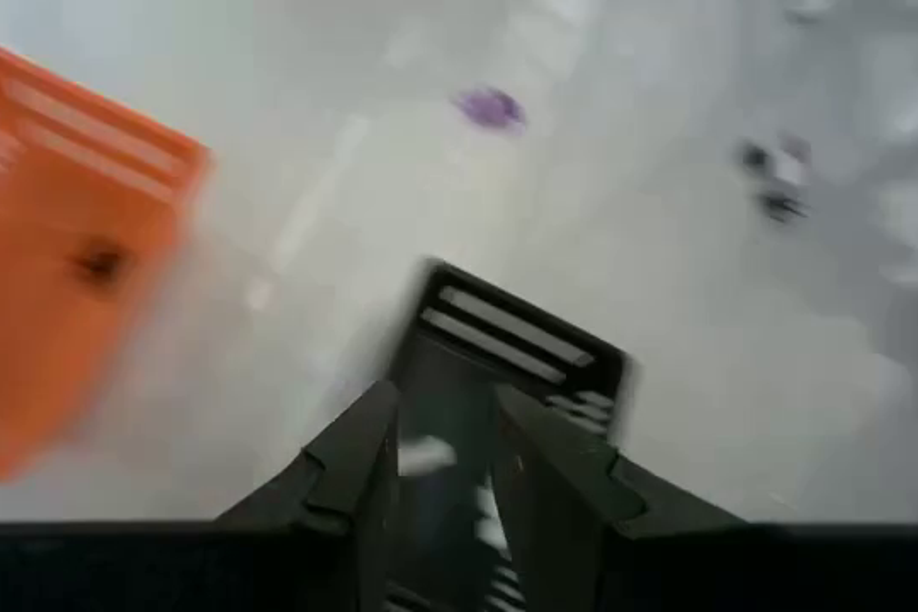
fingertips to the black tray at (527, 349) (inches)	7.0
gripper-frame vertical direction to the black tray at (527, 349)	down
